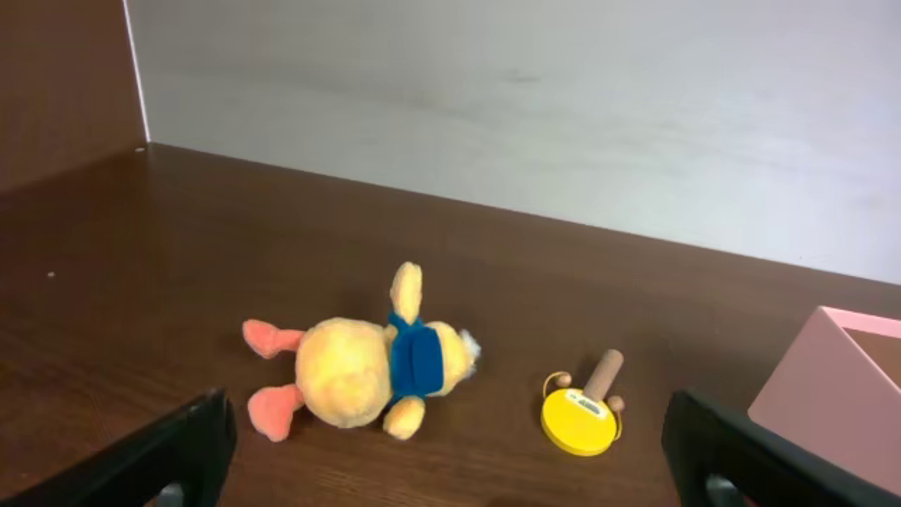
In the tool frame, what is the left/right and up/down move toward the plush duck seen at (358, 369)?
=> It's 5.4 cm to the left and 10.5 cm down in the gripper's frame.
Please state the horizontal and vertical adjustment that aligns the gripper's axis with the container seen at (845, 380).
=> To line the gripper up with the container seen at (845, 380) in its own frame, it should move 24.1 cm to the right and 11.9 cm down.
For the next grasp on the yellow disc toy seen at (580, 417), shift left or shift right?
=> Pretty sure it's right.
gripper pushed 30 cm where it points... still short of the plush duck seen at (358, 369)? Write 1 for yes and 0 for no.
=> 0
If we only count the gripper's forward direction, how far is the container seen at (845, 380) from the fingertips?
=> About 14.5 cm, forward only.
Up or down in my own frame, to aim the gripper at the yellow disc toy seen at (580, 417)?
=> The gripper should go down.
